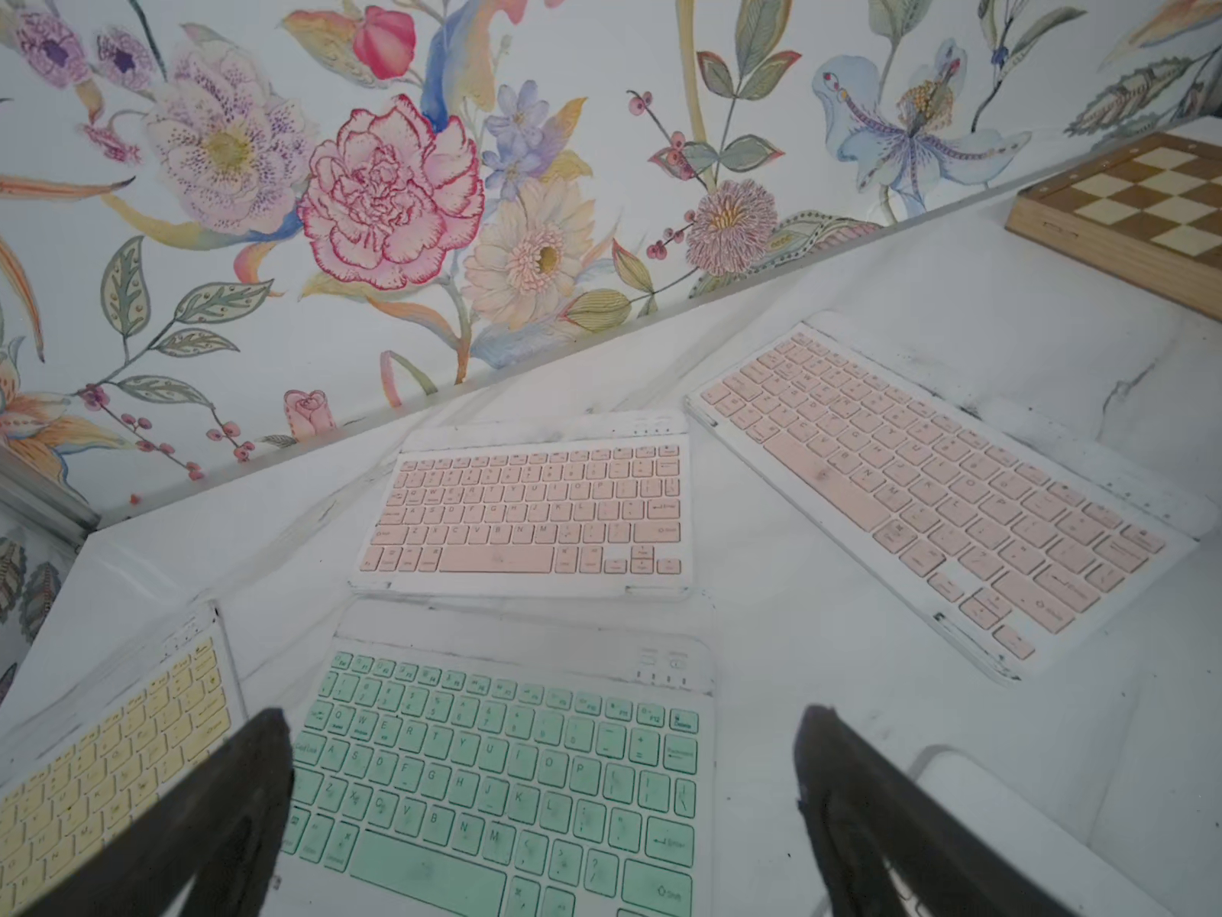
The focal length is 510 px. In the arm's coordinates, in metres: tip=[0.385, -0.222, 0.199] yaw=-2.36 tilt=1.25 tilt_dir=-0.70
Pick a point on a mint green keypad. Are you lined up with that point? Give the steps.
Mint green keypad: pixel (501, 779)
Going straight down, the gripper lands at: (659, 878)
Error right in the image ≈ -0.075 m
Error up in the image ≈ 0.041 m
Image right, in the arm's axes = (cos(yaw), sin(yaw)) = (cos(-2.36), sin(-2.36)) = (-0.710, -0.704)
Image up, in the arm's axes = (-sin(yaw), cos(yaw)) = (0.704, -0.710)
Move = error right × image right + error up × image up = -0.075 × (-0.710, -0.704) + 0.041 × (0.704, -0.710) = (0.082, 0.024) m
Goal = tip + move = (0.385, -0.222) + (0.082, 0.024) = (0.467, -0.198) m
Distance to move = √(0.082² + 0.024²) = 0.085 m
Lined up (within 0.02 m)? 0.085 ≥ 0.02, so no
